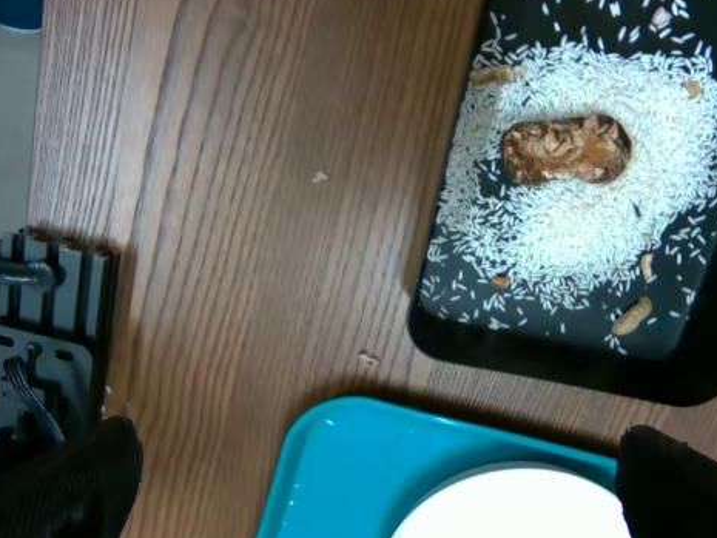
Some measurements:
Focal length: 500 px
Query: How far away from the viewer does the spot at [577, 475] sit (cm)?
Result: 31.5
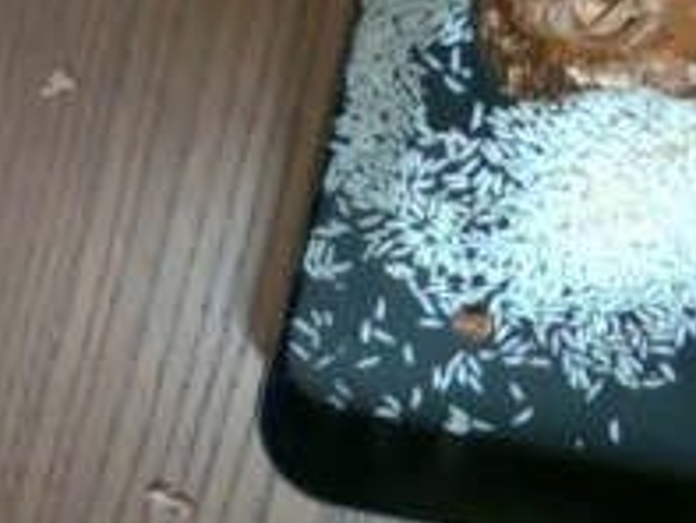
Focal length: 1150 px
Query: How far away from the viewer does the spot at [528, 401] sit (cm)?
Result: 31.5
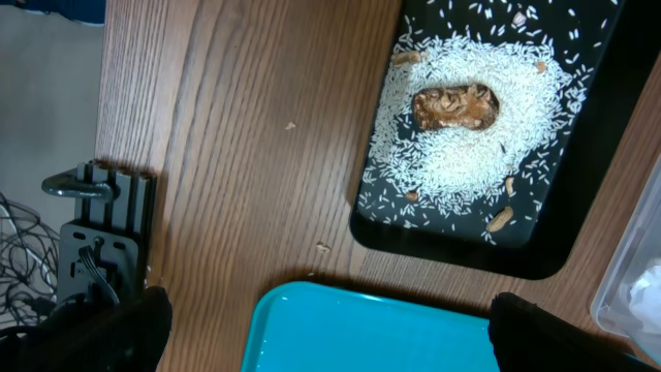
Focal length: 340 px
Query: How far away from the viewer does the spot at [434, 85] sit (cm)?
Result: 27.2
